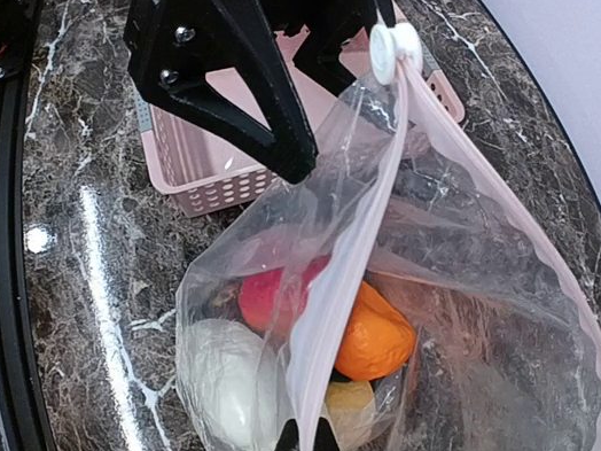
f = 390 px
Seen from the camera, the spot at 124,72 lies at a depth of 0.423 meters.
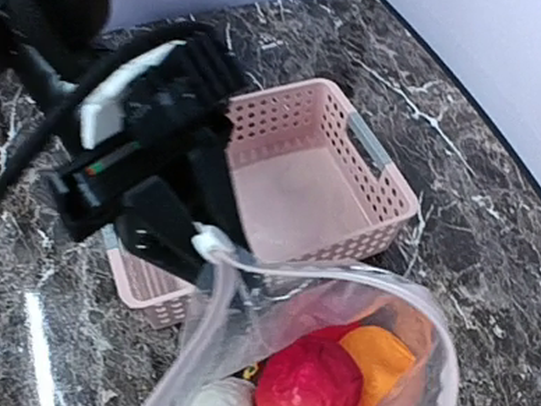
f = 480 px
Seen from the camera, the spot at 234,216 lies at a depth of 0.221 meters.
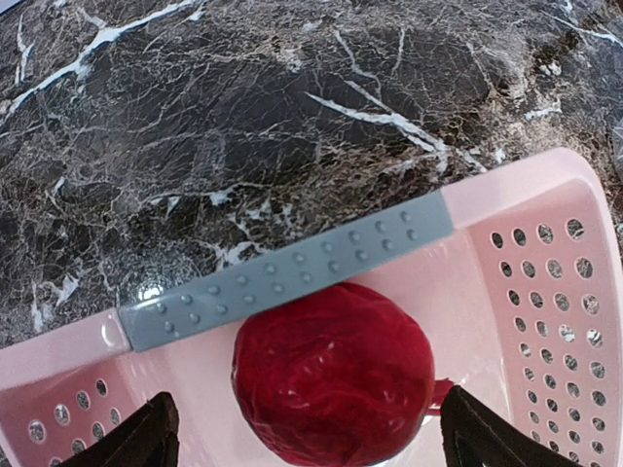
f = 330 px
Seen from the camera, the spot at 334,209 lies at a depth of 0.156 meters.
